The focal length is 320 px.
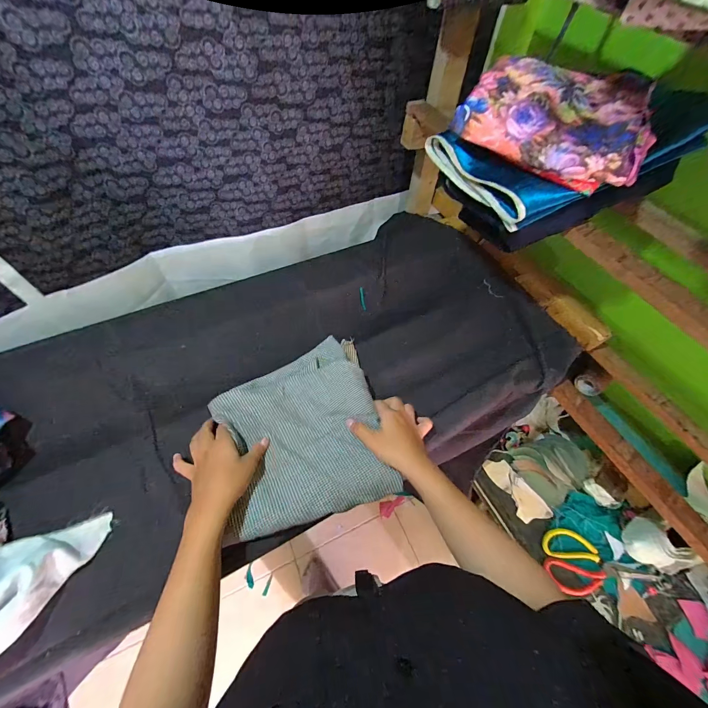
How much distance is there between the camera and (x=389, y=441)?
1.402 ft

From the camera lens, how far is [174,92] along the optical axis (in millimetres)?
542

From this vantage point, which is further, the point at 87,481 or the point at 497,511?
the point at 497,511

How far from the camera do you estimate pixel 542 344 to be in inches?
23.19

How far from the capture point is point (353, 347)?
571 millimetres

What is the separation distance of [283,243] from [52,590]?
0.736m

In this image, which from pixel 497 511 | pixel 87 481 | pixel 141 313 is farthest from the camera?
pixel 497 511

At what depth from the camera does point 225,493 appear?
0.384 m

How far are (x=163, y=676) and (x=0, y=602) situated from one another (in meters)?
0.200

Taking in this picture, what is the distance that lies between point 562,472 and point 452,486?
46.3 centimetres

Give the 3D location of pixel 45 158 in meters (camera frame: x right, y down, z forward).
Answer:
(-0.500, -0.317, 0.522)

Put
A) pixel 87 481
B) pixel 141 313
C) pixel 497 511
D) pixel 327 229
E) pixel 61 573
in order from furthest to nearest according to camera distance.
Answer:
pixel 327 229 > pixel 497 511 > pixel 141 313 > pixel 87 481 > pixel 61 573

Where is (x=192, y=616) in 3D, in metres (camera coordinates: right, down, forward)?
(-0.161, 0.260, 0.320)

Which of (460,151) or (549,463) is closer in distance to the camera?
(460,151)

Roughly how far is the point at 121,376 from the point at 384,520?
41.07 inches

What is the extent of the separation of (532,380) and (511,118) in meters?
0.402

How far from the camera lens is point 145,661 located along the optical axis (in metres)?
0.296

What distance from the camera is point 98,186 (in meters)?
0.592

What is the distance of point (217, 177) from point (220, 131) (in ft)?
0.284

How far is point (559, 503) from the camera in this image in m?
0.688

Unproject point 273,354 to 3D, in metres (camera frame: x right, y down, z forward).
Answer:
(-0.148, 0.000, 0.591)

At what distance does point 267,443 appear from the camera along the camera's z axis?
0.469m
